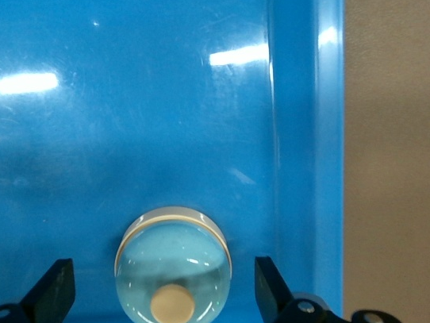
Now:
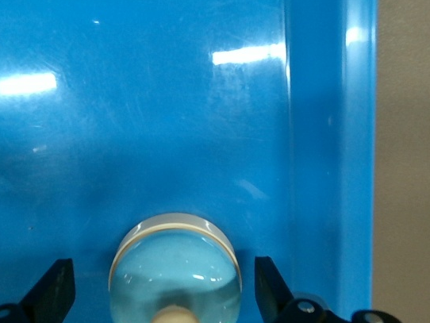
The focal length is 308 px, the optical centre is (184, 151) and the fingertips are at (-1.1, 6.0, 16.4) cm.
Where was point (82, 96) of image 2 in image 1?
[91, 103]
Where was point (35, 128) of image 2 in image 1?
[49, 132]
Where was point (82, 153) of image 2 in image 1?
[91, 154]
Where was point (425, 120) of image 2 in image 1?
[393, 123]
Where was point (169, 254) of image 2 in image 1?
[167, 242]
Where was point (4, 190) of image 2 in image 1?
[22, 187]
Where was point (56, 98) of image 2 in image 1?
[68, 105]
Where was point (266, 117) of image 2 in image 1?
[253, 121]
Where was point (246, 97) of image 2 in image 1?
[235, 104]
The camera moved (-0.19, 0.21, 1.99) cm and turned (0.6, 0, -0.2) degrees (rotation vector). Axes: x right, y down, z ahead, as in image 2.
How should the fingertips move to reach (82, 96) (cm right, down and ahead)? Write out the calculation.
Match in image 1: (91, 103)
Lens distortion: small
With the camera's turn undone = (91, 103) rotated by (-0.6, 0, 0.2) degrees = (91, 106)
Parallax in y = 106 - 96 = 10 px
Pixels from centre = 106 - 151 = -45 px
Depth = (focal length · move down - pixels from centre · move ahead) / parallax = (308 · 0.21 - (-45) · 1.99) / 10 = (64.68 - (-89.55)) / 10 = 154.23 / 10 = 15.4 cm
Right of the camera = (x - centre x) · depth / focal length = (82 - 184) · 15.4 / 308 = -5.1 cm
Down from the camera = (y - centre y) · depth / focal length = (96 - 151) · 15.4 / 308 = -2.8 cm
From the fingertips = (right, down, depth) - fingertips = (-5.1, -2.8, 15.4) - (-1.1, 6.0, 16.4) = (-4.0, -8.8, -1.0) cm
Between the fingers? no
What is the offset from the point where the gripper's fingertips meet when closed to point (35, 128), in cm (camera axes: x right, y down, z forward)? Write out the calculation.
Match in image 1: (49, 132)
Lens distortion: small
With the camera's turn undone = (49, 132) rotated by (-0.6, 0, 0.2) degrees = (49, 135)
Parallax in x = 49 - 35 = 14 px
Pixels from centre = 49 - 184 = -135 px
Depth = (focal length · move right - pixels from centre · move ahead) / parallax = (308 · (-0.19) - (-135) · 1.99) / 14 = (-58.52 - (-268.65)) / 14 = 210.13 / 14 = 15.0 cm
Right of the camera = (x - centre x) · depth / focal length = (35 - 184) · 15.0 / 308 = -7.3 cm
Down from the camera = (y - centre y) · depth / focal length = (128 - 151) · 15.0 / 308 = -1.1 cm
From the fingertips = (right, down, depth) - fingertips = (-7.3, -1.1, 15.0) - (-1.1, 6.0, 16.4) = (-6.2, -7.1, -1.4) cm
Between the fingers? no
